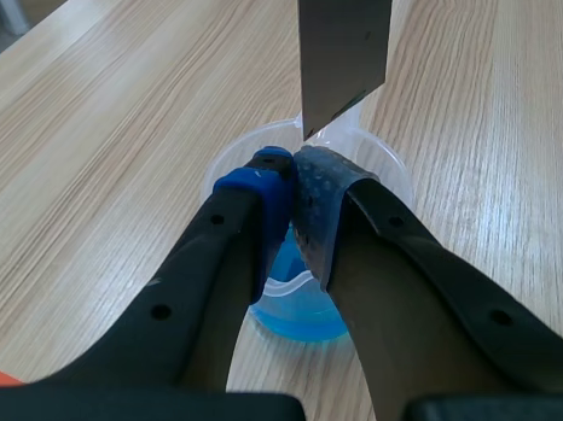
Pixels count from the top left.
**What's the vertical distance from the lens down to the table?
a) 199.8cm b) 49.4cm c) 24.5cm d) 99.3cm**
c

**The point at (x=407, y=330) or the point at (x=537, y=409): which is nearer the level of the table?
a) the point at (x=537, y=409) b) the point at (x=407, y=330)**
b

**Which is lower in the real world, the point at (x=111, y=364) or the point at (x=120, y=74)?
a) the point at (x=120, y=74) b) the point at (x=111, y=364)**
a

